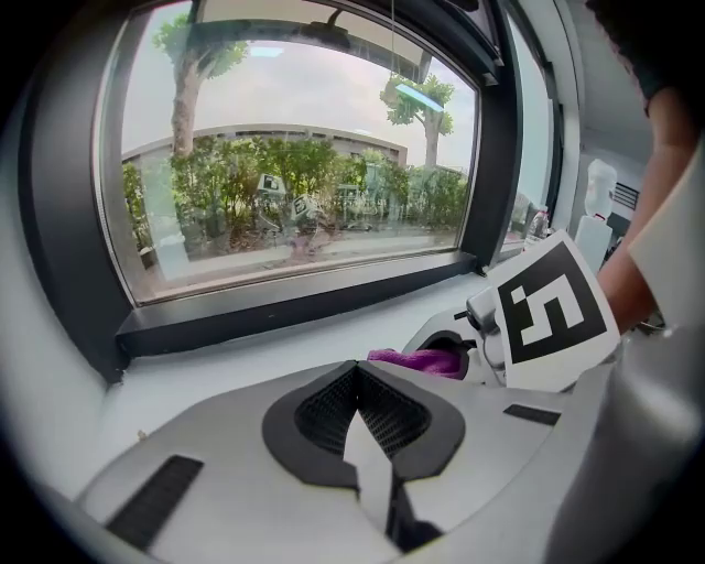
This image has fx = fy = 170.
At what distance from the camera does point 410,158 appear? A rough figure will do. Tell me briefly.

Point 410,158 sits 32 cm from the camera.

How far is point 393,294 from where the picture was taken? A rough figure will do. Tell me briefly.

In camera coordinates, point 393,294 has a depth of 34 cm.

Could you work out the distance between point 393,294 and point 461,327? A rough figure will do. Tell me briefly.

Point 393,294 and point 461,327 sit about 21 cm from each other.

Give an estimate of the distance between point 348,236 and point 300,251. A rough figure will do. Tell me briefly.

The 3D distance between point 348,236 and point 300,251 comes to 10 cm.

